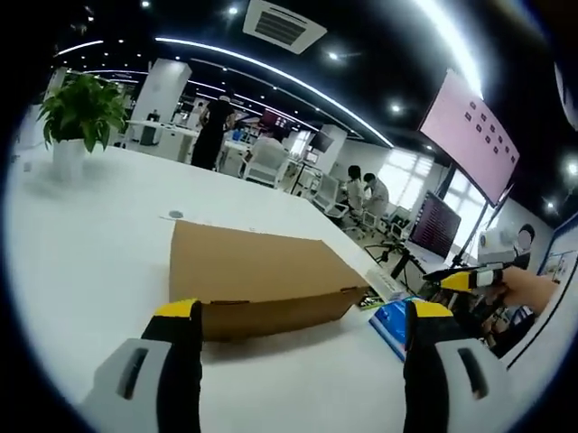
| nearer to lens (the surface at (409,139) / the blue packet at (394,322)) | the blue packet at (394,322) |
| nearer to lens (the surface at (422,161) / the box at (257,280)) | the box at (257,280) |
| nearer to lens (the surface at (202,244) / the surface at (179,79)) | the surface at (202,244) |
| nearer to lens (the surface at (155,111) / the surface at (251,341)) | the surface at (251,341) |
